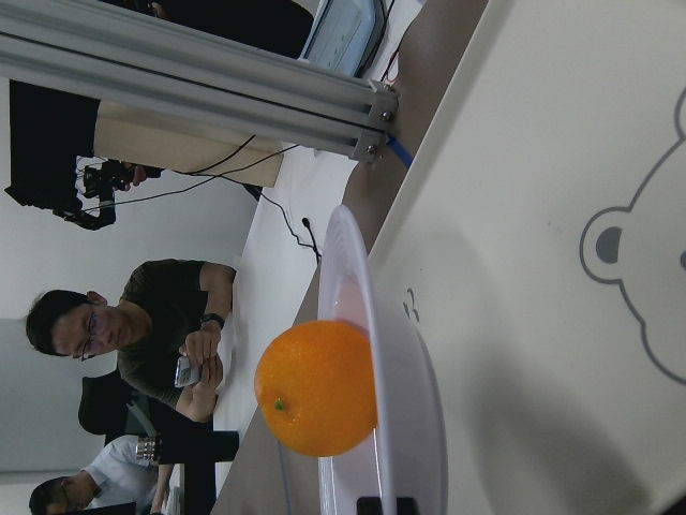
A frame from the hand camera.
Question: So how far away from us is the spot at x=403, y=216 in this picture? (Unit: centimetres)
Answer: 40.5 centimetres

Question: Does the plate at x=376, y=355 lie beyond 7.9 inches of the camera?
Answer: No

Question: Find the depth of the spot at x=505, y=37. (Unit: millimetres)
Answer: 320 millimetres

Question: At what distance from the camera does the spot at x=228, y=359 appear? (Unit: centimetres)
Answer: 139.5 centimetres

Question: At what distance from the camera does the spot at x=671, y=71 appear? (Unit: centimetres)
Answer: 21.5 centimetres

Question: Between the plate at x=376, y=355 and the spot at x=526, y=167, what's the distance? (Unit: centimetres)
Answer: 18.2 centimetres

